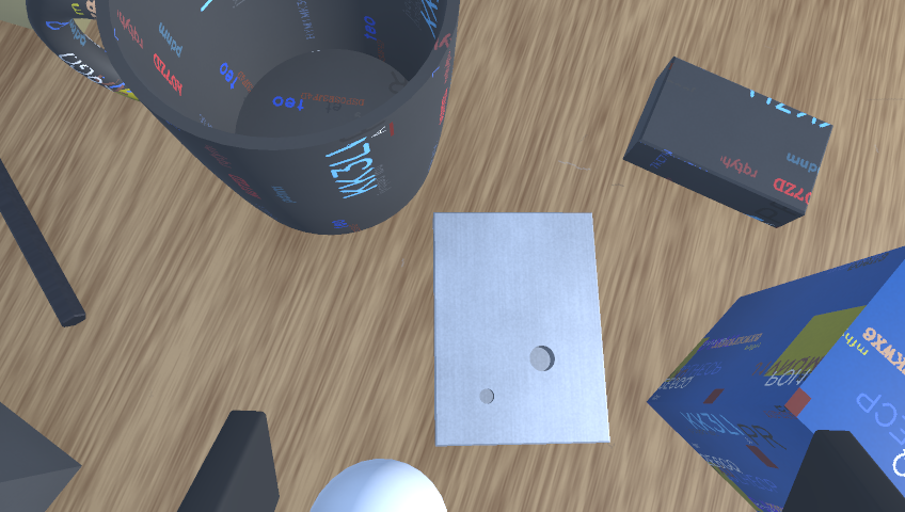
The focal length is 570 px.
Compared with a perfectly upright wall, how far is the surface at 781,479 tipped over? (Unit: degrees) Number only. 0
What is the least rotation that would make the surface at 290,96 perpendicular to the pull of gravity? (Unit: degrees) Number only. 0
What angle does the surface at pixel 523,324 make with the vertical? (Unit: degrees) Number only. 90
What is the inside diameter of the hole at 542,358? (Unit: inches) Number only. 0.3
